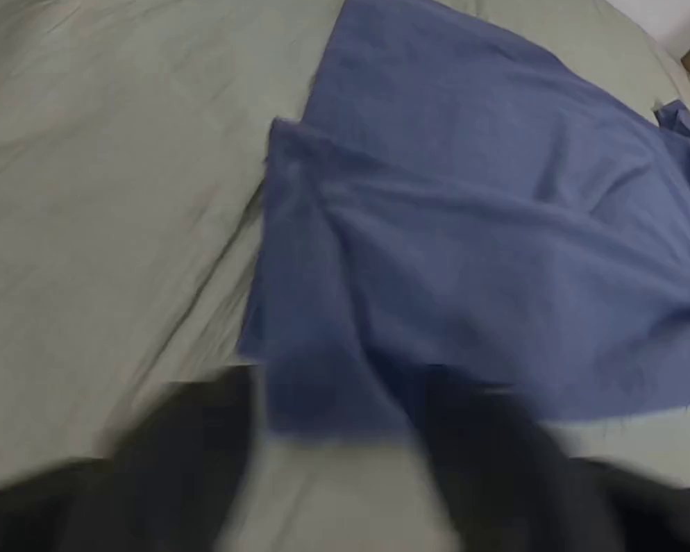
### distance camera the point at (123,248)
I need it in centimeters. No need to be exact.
15cm

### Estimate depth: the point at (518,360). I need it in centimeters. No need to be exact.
18cm

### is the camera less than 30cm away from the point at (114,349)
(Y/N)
Y

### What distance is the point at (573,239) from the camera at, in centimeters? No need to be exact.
24cm

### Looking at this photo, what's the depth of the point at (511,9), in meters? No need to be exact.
0.39m

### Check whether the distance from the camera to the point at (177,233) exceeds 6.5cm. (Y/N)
Y

